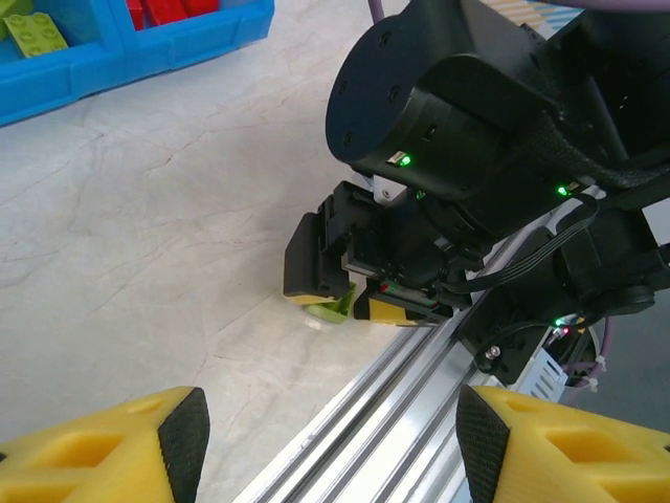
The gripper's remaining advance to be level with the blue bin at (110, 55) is 26.7 centimeters.
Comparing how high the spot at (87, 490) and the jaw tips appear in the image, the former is lower.
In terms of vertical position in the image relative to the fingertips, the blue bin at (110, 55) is further up.
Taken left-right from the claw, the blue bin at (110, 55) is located 16.2 centimeters to the left.
